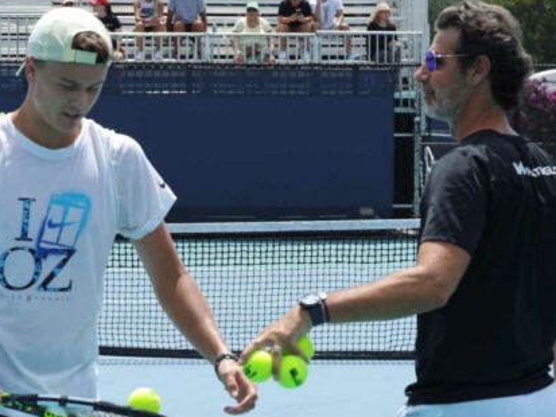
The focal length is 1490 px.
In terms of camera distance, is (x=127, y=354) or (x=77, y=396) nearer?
(x=77, y=396)

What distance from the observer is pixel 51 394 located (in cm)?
373

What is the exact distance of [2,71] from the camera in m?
20.2

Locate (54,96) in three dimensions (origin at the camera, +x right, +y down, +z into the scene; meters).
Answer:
(-0.56, -0.28, 3.74)

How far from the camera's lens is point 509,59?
362cm

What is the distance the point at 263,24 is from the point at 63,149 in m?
18.9

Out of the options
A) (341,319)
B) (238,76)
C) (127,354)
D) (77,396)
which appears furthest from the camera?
(238,76)

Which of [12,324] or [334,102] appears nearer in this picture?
[12,324]

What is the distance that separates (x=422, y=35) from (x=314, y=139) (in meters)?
2.39

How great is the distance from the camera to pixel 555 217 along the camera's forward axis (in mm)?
3605

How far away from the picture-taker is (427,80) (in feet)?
12.0

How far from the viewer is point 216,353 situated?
3.94 metres

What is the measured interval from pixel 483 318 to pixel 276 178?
1740 centimetres

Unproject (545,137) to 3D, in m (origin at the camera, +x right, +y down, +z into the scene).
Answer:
(5.73, -1.51, 32.04)

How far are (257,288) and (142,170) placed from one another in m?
10.9

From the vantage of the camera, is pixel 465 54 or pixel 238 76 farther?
pixel 238 76

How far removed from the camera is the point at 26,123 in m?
3.82

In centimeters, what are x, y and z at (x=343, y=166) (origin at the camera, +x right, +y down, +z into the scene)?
(92, -59, 2095)

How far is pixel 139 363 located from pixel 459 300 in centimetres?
726

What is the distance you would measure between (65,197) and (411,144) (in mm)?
18045

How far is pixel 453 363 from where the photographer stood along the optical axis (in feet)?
11.6

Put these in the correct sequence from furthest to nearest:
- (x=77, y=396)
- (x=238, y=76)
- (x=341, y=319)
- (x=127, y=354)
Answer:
(x=238, y=76), (x=127, y=354), (x=77, y=396), (x=341, y=319)

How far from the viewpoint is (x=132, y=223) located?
400 centimetres
